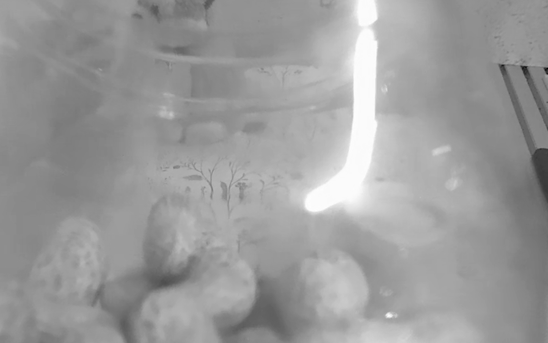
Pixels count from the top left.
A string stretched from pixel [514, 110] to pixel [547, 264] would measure 256 mm.
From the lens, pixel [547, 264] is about 434 mm away.
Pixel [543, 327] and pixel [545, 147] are 254 mm apart.
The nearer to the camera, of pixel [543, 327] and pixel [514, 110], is pixel [543, 327].
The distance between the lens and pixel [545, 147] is 578 mm.
